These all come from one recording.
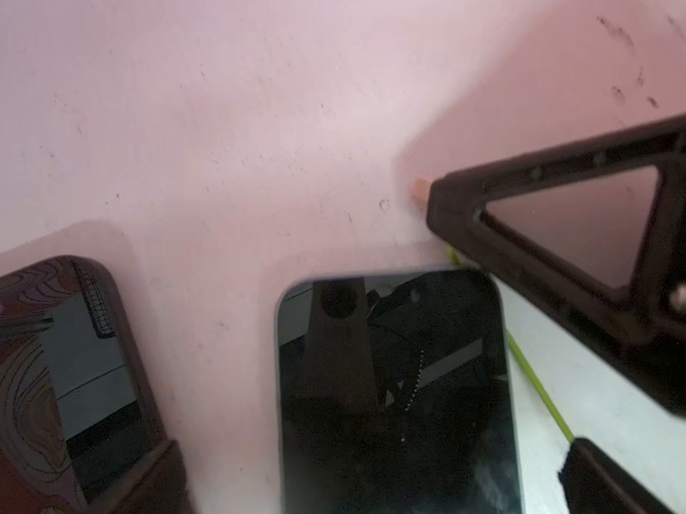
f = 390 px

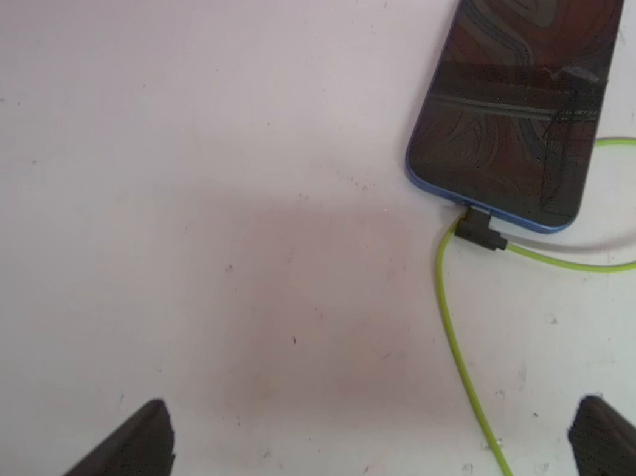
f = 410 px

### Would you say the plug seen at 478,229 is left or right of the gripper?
Right.

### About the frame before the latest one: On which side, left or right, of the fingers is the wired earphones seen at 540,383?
Right.

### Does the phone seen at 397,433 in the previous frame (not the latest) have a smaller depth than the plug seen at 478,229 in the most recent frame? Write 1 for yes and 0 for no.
1

